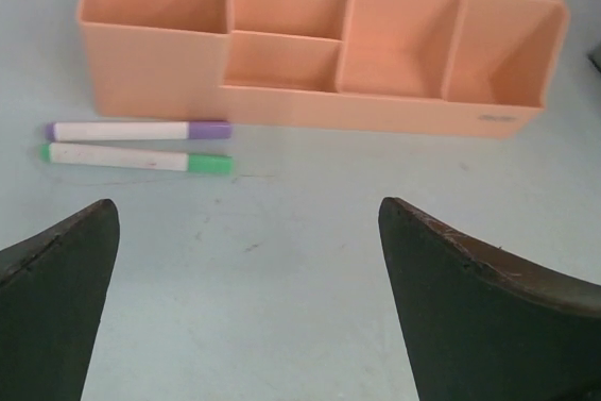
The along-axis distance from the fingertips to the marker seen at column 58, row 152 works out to 4.0in.
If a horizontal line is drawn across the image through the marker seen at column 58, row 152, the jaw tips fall below it.
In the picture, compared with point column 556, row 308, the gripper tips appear higher.
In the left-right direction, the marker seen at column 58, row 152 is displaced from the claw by 4.7in to the left.
